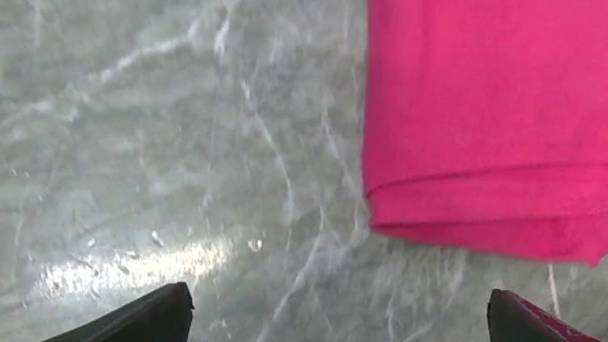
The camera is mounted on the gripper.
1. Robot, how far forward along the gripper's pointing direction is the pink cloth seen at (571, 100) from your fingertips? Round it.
7 in
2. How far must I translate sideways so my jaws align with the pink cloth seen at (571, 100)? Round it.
5 in right
